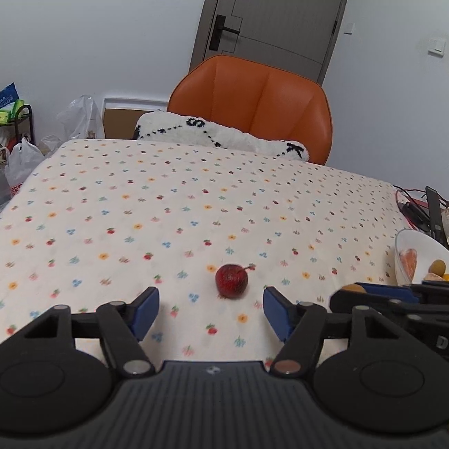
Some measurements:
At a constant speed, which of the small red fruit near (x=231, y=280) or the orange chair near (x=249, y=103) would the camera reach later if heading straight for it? the orange chair
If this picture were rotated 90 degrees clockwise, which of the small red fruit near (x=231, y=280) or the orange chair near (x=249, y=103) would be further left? the small red fruit
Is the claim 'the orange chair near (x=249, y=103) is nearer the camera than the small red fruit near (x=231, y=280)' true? no
